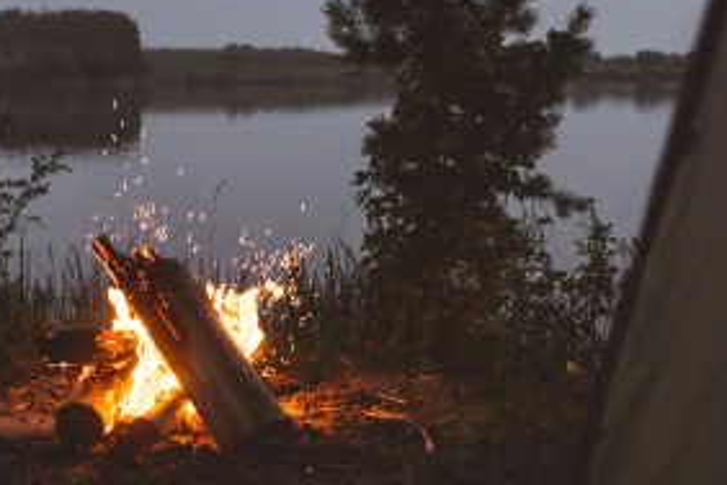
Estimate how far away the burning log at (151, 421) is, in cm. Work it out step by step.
Opposite edges: (113, 450), (187, 401)
Physical size ≈ 39.4 cm
Size in the image = sqrt((187 - 113)^2 + (450 - 401)^2) = 89 px
Focal length ≈ 1160 px
Distance from the camera = focal length * physical size / size in the image = 1160 * 39.4 / 89 = 513.5 cm
